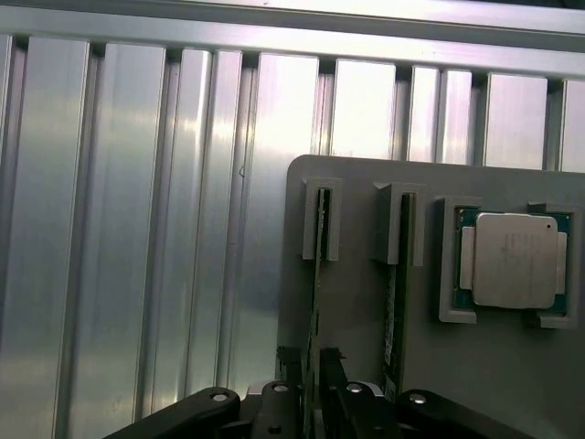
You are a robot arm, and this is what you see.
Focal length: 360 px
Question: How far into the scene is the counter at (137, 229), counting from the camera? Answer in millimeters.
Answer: I'd estimate 182 mm.

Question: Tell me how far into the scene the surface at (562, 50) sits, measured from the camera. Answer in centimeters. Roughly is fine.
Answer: Roughly 19 cm.

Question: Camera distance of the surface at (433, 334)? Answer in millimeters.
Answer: Depth: 174 mm.

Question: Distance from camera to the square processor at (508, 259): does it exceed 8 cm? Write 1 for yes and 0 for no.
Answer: 1

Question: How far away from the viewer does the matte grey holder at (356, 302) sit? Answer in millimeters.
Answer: Roughly 174 mm from the viewpoint.

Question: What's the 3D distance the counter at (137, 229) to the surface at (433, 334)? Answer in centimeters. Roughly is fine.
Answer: 16 cm or so.

